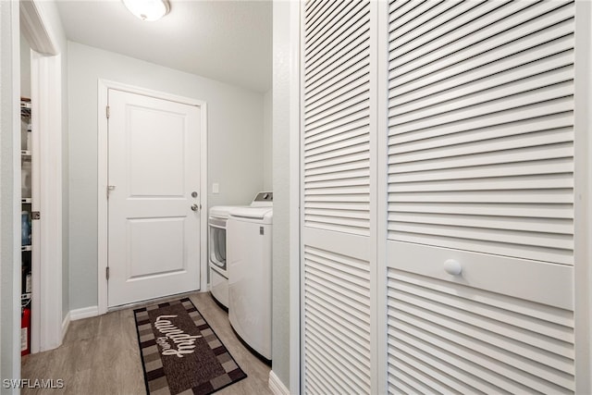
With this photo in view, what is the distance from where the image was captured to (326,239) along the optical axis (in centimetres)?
99

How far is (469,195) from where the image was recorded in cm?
59

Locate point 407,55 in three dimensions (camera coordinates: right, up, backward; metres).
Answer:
(0.31, 0.40, -0.70)

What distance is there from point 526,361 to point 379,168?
0.54 m

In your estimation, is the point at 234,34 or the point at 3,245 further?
the point at 234,34

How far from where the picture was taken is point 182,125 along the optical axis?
2562 millimetres

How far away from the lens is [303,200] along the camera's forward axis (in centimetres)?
112

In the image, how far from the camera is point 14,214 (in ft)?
3.13

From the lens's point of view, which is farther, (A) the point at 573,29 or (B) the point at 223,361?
(B) the point at 223,361

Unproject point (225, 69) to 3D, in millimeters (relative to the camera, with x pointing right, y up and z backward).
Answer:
(-710, 1281, -2533)

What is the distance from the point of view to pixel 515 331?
0.53 metres

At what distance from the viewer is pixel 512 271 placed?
0.52m

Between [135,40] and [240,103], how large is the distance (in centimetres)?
113

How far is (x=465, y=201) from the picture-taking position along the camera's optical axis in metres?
0.60

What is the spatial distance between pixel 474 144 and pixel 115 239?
8.67 ft

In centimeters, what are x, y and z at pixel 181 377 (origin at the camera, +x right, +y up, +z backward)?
(-63, -100, -140)

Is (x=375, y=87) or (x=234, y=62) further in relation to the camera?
(x=234, y=62)

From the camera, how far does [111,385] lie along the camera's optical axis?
1.35m

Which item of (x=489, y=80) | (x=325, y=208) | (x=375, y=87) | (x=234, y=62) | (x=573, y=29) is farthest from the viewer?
(x=234, y=62)

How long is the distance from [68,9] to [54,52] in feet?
1.18

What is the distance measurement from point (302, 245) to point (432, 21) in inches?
34.7

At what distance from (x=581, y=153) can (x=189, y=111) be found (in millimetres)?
2811

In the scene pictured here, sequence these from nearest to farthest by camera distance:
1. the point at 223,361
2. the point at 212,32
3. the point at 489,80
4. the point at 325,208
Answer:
the point at 489,80
the point at 325,208
the point at 223,361
the point at 212,32
